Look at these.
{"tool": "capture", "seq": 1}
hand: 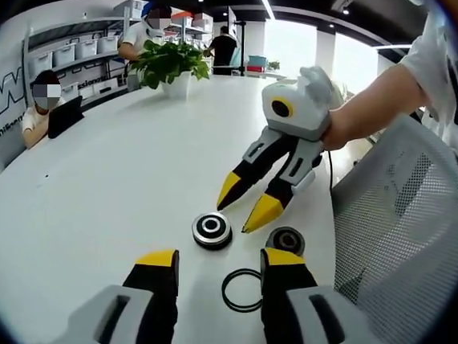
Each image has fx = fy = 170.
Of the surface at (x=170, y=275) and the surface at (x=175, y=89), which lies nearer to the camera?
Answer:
the surface at (x=170, y=275)
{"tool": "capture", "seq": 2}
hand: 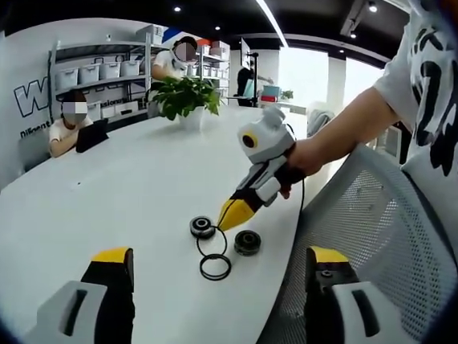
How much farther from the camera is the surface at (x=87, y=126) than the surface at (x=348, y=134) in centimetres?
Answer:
35.9 cm
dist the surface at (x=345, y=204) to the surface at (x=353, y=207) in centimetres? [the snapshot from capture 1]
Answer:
1.9 cm
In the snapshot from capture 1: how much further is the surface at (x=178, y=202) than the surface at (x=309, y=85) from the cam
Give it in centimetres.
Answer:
7.8 cm
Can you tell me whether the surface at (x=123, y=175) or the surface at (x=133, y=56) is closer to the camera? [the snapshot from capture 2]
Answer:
the surface at (x=123, y=175)
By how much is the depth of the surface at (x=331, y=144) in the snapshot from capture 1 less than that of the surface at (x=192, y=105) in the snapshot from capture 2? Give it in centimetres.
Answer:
58.0 cm
